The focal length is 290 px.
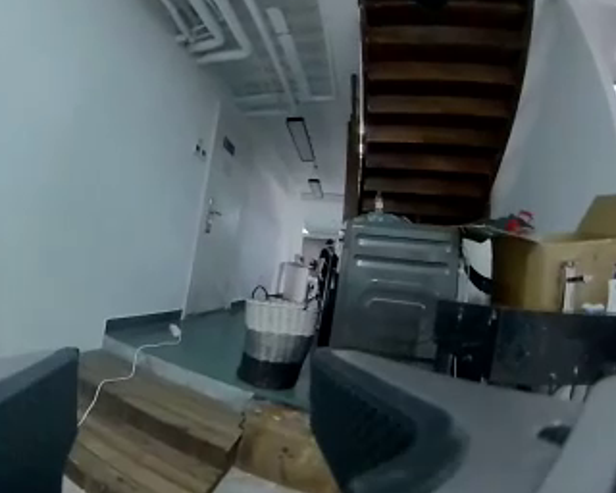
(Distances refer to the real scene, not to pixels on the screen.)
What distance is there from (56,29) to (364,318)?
75.55 inches

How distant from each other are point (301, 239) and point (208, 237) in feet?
8.455

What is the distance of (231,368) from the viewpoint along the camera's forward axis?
148.2cm

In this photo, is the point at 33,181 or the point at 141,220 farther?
the point at 141,220

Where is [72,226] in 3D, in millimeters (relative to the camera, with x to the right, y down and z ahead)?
(-1110, -77, 1081)

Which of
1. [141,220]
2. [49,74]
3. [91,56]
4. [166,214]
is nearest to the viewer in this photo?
[49,74]

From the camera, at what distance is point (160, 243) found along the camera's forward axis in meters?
1.875

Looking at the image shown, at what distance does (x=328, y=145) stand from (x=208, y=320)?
9.805 feet

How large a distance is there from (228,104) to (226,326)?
2.181 m

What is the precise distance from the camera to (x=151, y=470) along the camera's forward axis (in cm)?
76.7

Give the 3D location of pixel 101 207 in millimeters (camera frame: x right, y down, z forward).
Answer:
(-1077, -198, 1261)

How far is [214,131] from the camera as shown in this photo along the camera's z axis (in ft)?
8.173

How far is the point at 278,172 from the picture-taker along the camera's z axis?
15.773ft

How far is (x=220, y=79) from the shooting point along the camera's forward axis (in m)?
2.482

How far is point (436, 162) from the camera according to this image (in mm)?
2621

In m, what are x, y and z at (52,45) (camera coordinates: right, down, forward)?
(-1.060, -0.919, 0.766)

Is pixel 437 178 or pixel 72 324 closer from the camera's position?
pixel 72 324

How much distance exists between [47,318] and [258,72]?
8.952 feet

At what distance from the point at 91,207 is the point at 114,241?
27.8 cm

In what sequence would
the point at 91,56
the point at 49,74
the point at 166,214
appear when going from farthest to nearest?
1. the point at 166,214
2. the point at 91,56
3. the point at 49,74

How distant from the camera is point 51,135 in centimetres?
87.5

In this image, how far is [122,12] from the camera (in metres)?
1.136
